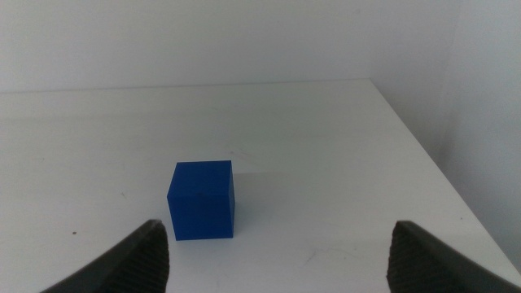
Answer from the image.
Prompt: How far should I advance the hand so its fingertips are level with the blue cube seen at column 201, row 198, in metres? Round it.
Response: 0.16 m along the approach axis.

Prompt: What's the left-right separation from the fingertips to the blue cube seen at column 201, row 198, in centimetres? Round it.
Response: Close to 5 cm to the left.

